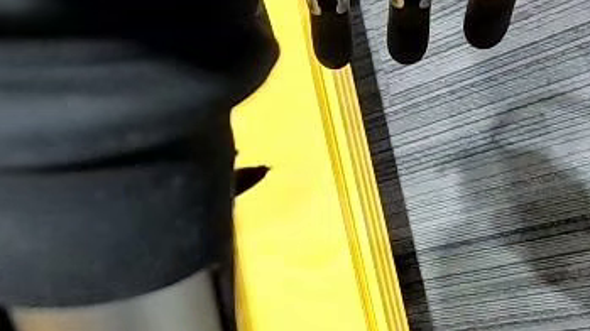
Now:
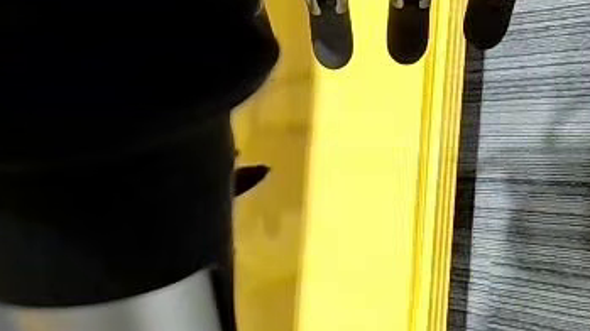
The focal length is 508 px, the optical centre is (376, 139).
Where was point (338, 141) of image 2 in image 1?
[271, 266]
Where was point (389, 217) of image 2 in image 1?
[342, 330]
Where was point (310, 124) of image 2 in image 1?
[237, 257]
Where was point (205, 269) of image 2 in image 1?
on the gripper
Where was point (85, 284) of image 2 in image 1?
on the gripper
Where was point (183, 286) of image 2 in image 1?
on the gripper
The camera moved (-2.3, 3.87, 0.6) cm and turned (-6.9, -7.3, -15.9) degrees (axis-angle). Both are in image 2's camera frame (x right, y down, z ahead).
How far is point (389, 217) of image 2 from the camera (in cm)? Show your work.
In image 1: (342, 330)
Lens distortion: small
Without the rotation = (342, 330) rotated by (6.9, 7.3, 15.9) degrees = (365, 256)
Shift in y = 256 - 217 = 39 px
Pixels from centre = 256 - 139 = 117 px
Depth = (focal length * move down - pixels from centre * move ahead) / shift = (508 * 3.87 - 117 * 0.6) / 39 = (1965.96 - 70.2) / 39 = 1895.76 / 39 = 48.6 cm
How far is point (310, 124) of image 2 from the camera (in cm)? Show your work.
In image 1: (237, 257)
Lens distortion: small
Without the rotation = (237, 257) rotated by (6.9, 7.3, 15.9) degrees = (288, 161)
Shift in y = 161 - 124 = 37 px
Pixels from centre = 161 - 139 = 22 px
Depth = (focal length * move down - pixels from centre * move ahead) / shift = (508 * 3.87 - 22 * 0.6) / 37 = (1965.96 - 13.2) / 37 = 1952.76 / 37 = 52.8 cm
